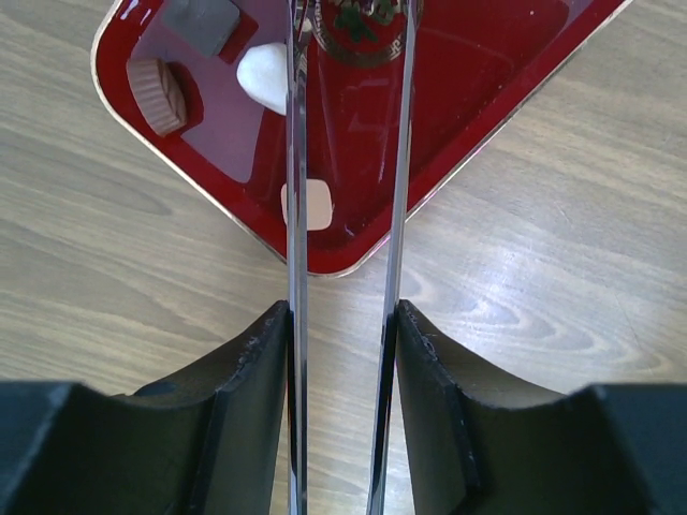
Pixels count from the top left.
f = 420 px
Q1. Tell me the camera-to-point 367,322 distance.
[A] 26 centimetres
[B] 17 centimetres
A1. A

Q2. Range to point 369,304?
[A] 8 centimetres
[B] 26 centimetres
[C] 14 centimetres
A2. B

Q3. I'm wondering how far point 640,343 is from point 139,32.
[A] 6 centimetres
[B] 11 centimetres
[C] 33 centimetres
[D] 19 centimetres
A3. C

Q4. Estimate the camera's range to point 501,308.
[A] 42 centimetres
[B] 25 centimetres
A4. B

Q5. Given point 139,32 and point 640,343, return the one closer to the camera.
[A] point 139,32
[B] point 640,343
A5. A

